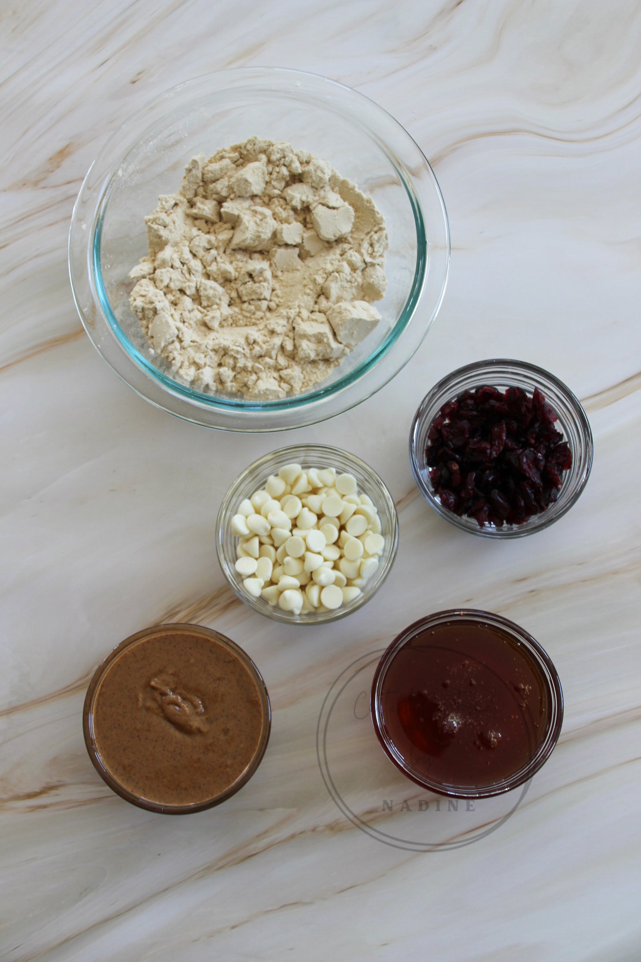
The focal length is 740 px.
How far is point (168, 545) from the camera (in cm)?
40.4
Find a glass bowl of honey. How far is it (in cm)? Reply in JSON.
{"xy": [467, 703], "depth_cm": 36.2}
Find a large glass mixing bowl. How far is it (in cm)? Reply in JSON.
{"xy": [225, 125], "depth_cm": 38.7}
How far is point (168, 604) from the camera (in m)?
0.402
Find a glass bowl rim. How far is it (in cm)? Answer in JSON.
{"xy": [219, 399], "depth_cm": 36.5}
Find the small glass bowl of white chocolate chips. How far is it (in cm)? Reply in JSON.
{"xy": [308, 533], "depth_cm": 37.3}
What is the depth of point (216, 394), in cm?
36.9
